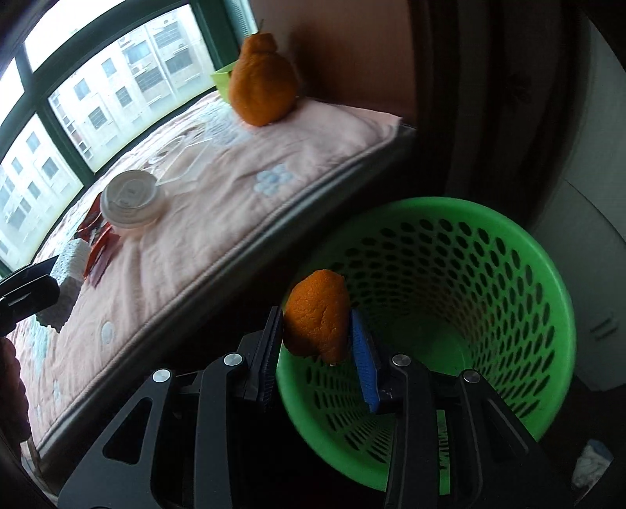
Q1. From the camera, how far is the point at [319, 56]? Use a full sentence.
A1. The range from the camera to the point at [319, 56] is 25.2 cm.

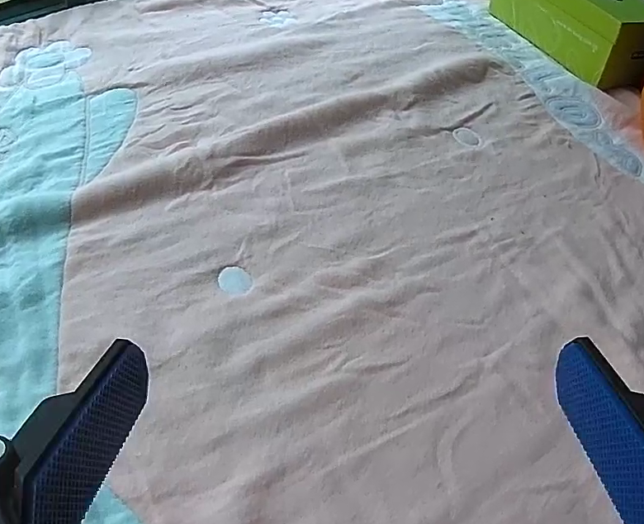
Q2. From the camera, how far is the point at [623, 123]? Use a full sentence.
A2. The range from the camera to the point at [623, 123] is 44.2 cm.

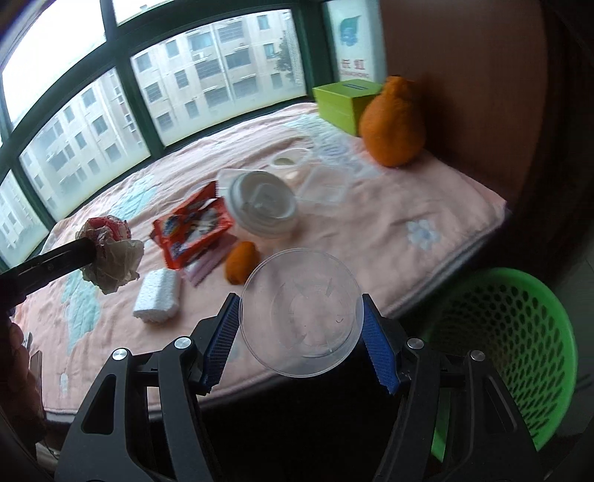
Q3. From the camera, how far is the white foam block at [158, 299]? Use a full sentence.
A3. The range from the camera to the white foam block at [158, 299] is 20.7 cm.

